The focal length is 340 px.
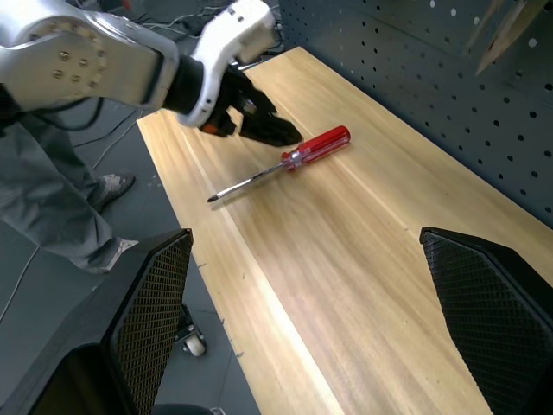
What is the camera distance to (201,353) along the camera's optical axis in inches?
35.97

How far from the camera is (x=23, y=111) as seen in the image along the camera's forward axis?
221 mm

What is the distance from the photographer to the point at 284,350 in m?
0.285

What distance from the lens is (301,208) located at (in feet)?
1.216

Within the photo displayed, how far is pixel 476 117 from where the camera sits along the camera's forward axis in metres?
0.321

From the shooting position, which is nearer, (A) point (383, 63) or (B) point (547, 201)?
(B) point (547, 201)

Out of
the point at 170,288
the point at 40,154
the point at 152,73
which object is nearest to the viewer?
the point at 170,288

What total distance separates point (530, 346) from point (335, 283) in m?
0.255

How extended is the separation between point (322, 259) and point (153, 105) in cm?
20.6

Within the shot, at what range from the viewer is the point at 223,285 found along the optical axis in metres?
0.332

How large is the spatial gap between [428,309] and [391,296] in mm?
30

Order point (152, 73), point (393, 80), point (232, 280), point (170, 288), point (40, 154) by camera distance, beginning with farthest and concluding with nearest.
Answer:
point (40, 154), point (393, 80), point (232, 280), point (152, 73), point (170, 288)

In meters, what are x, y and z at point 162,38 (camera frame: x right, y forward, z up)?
(-0.087, 0.266, 0.132)

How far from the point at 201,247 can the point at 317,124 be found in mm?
222

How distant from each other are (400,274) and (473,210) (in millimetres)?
101

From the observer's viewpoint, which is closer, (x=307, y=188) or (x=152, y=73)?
(x=152, y=73)

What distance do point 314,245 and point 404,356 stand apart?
12.5 centimetres

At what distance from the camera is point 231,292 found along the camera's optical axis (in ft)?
1.070

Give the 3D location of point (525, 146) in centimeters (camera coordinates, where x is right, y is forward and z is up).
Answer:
(21.7, 28.8, 5.1)

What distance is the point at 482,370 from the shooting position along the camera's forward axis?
0.074 meters

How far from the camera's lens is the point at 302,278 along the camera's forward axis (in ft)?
1.051

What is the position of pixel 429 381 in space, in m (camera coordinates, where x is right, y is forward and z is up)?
(0.116, 0.250, -0.130)

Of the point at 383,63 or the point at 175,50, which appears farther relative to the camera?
the point at 383,63
